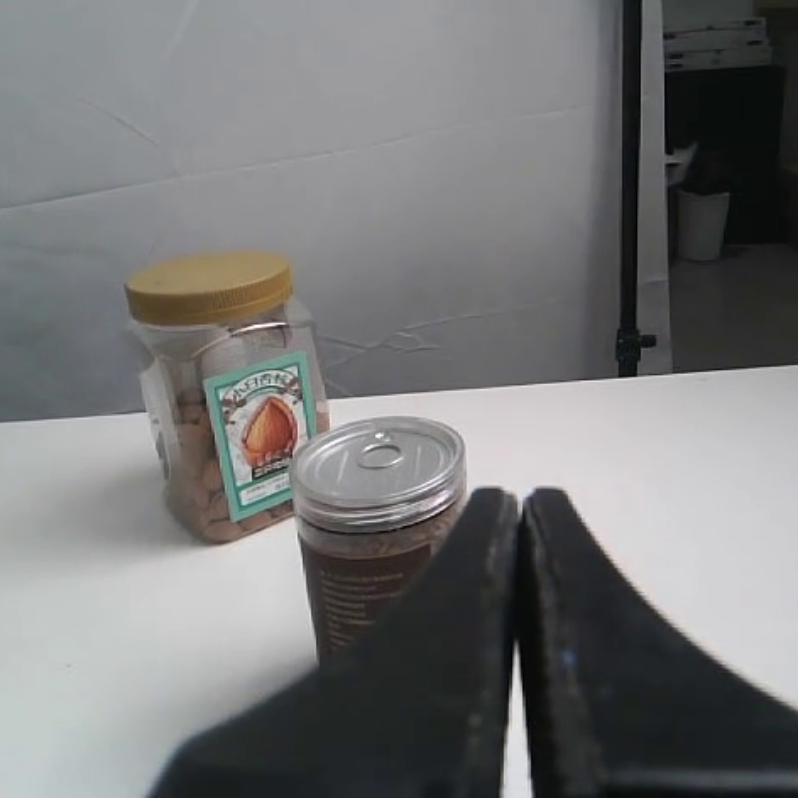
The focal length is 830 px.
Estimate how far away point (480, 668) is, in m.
0.070
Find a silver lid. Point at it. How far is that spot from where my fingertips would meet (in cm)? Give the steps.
Where the fingertips would meet: pixel (517, 592), depth: about 12.0 cm
Silver lid: pixel (376, 475), depth: about 36.1 cm
Ahead = object depth - fingertip depth = 36.1 - 12.0 = 24.1 cm
Right of the fingertips: about -5.8 cm
Down from the fingertips: about 1.7 cm
Straight-line distance = sqrt(ahead^2 + right^2 + down^2) = sqrt(24.1^2 + (-5.8)^2 + 1.7^2) = 24.8 cm
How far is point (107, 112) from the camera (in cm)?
87.9
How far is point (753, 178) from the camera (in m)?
4.006
